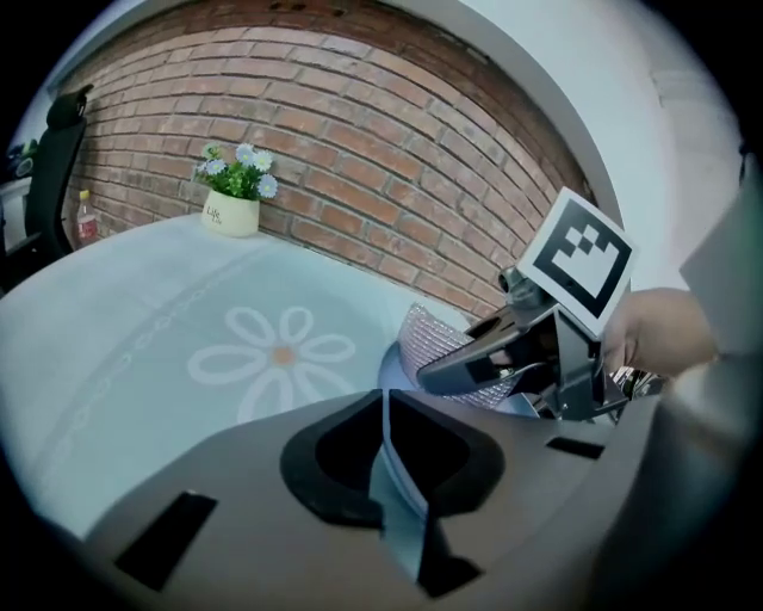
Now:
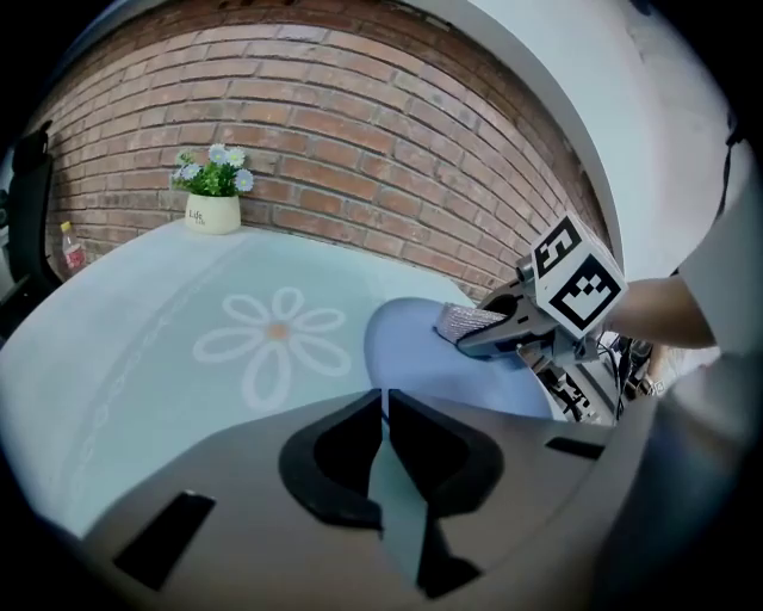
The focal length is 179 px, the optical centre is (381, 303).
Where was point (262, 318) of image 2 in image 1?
[268, 338]
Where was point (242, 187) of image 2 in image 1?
[265, 193]
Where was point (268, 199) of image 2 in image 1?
[289, 209]
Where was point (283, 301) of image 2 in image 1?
[291, 322]
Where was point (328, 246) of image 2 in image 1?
[343, 266]
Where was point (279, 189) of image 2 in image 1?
[302, 200]
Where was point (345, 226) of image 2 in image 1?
[362, 247]
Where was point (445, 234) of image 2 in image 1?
[460, 267]
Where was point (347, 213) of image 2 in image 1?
[366, 234]
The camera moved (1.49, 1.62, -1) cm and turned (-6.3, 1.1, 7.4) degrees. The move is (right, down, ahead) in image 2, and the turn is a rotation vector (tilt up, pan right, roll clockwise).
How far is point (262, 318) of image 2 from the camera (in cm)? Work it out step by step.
In image 1: (268, 338)
Lens distortion: too large to triangulate
Depth: about 17.1 cm
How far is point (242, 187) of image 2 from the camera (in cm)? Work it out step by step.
In image 1: (265, 193)
Lens distortion: too large to triangulate
Depth: about 24.7 cm
